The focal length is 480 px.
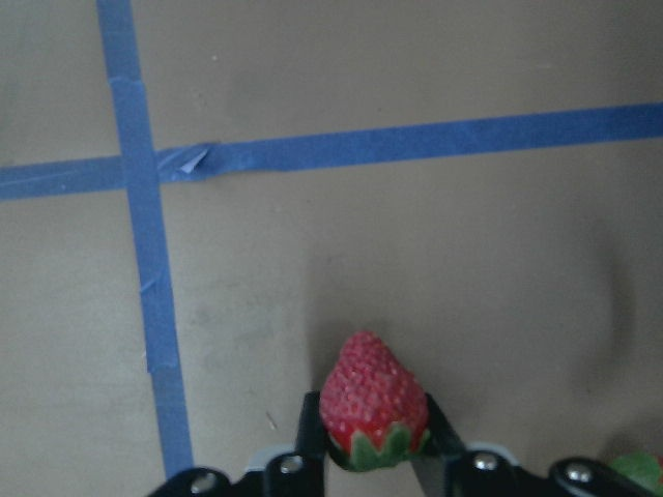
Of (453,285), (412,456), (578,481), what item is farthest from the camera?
(453,285)

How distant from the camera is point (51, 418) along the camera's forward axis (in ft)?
0.52

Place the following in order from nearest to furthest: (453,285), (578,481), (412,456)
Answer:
(578,481)
(412,456)
(453,285)

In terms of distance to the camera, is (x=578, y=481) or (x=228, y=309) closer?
(x=578, y=481)

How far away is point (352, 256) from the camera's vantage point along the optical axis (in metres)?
0.15

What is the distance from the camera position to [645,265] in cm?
14.6

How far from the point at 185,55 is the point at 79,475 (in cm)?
14.0

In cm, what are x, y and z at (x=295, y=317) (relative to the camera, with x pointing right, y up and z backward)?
(-1.2, -2.1, -15.0)

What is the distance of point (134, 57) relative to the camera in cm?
14.1

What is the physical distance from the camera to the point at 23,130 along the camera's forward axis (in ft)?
0.47

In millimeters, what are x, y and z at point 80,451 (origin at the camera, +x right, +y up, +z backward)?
(-83, -67, -158)

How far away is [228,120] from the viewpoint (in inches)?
5.63

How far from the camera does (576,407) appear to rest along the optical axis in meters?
0.15

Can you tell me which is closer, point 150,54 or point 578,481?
point 578,481

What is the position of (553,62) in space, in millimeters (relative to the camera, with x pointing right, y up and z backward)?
(64, 54, -139)

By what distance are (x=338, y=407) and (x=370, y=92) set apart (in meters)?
0.09

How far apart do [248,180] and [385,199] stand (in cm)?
4.2

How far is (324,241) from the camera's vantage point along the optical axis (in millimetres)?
147

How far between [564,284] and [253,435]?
0.11 metres

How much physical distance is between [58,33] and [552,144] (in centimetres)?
14.9

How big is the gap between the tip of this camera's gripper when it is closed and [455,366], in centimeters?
3.5

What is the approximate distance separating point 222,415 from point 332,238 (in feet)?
0.22

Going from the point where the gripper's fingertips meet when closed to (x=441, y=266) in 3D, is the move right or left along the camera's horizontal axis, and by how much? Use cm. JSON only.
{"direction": "right", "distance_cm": 2.1}

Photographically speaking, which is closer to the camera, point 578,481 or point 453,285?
point 578,481

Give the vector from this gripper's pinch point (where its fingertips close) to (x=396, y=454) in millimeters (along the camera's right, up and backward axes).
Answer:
(4, 6, 38)

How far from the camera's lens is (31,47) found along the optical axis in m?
0.14
